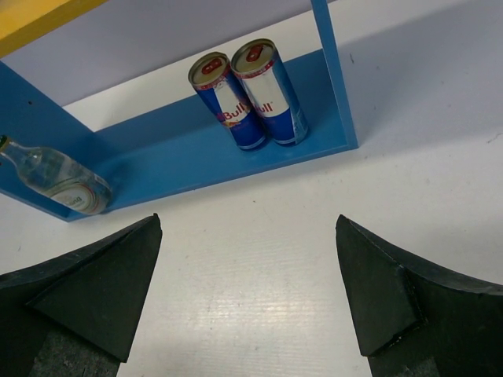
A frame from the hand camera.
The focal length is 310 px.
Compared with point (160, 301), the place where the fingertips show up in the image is higher.
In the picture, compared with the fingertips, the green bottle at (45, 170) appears higher.
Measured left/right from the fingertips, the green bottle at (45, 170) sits 29 cm left.
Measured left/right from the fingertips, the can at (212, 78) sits 5 cm left.
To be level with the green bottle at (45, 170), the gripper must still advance 21 cm.
